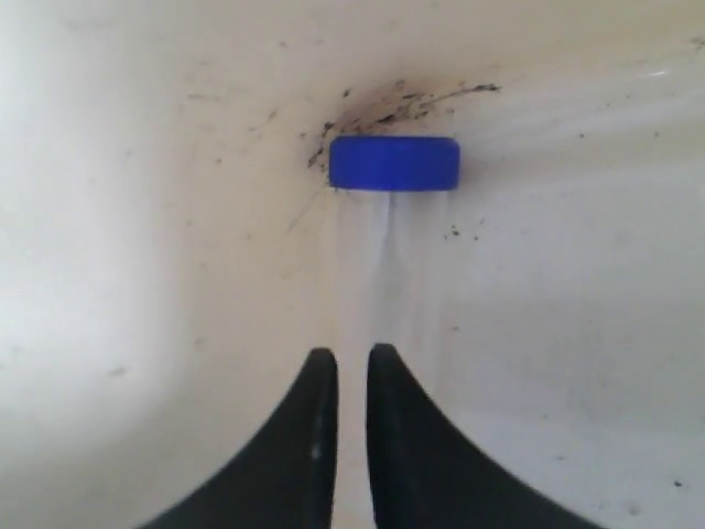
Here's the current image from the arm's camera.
Identify the one closer to the camera: pixel <340, 475> or pixel <662, 359>. Tell me briefly.
=> From the camera's viewpoint, the closer of pixel <340, 475> and pixel <662, 359> is pixel <662, 359>.
Identify the one closer to the camera: pixel <523, 299> or pixel <401, 483>. Tell me briefly.
=> From the camera's viewpoint, the closer of pixel <523, 299> and pixel <401, 483> is pixel <401, 483>.
Identify the one closer to the camera: pixel <227, 500> or pixel <629, 54>. Tell me briefly.
=> From the camera's viewpoint, the closer of pixel <227, 500> and pixel <629, 54> is pixel <227, 500>.
From the camera, how far is pixel <664, 184>? Tell me briefly.
=> Along the camera's viewing axis, pixel <664, 184> is 0.128m out.
What's the spatial distance between pixel <523, 299> and pixel <662, 359>? Tell me briefly.
=> The direct distance between pixel <523, 299> and pixel <662, 359> works out to 0.034m.
If you measured straight from pixel <340, 475> to pixel <629, 54> with a ruler, what would you get? Tell me briefly.
=> The 3D distance between pixel <340, 475> and pixel <629, 54> comes to 0.140m.
